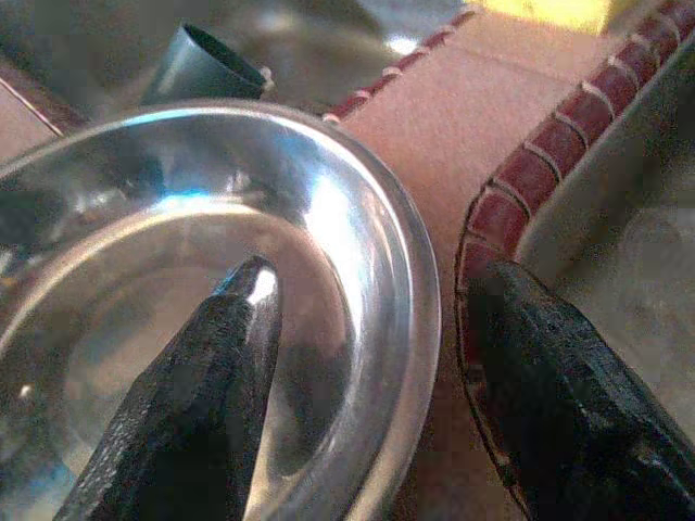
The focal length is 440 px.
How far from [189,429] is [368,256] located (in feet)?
0.227

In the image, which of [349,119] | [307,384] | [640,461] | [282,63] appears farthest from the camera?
[282,63]

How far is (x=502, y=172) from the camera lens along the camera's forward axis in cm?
13.6

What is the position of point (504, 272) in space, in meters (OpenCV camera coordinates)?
(0.034, 0.004, 0.094)

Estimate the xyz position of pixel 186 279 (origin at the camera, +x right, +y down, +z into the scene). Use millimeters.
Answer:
(-53, 8, 146)

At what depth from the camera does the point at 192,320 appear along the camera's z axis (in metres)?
0.074

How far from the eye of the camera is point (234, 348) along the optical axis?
0.224ft

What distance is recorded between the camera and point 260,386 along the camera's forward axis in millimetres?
84

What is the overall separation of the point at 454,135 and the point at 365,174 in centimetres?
4.9

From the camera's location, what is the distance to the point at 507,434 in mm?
84

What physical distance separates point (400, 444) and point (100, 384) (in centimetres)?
10.1

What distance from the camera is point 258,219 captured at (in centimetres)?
15.0

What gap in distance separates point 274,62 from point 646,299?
1.468 feet

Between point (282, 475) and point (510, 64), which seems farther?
point (510, 64)

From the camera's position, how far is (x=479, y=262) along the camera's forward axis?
119 millimetres

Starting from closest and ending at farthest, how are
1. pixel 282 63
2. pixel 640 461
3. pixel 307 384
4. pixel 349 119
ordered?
1. pixel 640 461
2. pixel 307 384
3. pixel 349 119
4. pixel 282 63

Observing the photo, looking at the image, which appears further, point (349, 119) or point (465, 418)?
point (349, 119)

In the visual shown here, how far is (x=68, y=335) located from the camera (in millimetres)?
138

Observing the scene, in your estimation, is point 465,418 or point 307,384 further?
point 307,384

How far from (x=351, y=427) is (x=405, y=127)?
0.106 metres

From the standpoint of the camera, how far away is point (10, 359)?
13.0 centimetres

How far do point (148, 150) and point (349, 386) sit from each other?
10.1 cm

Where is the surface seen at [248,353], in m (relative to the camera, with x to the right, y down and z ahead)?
(-0.016, 0.016, 0.072)
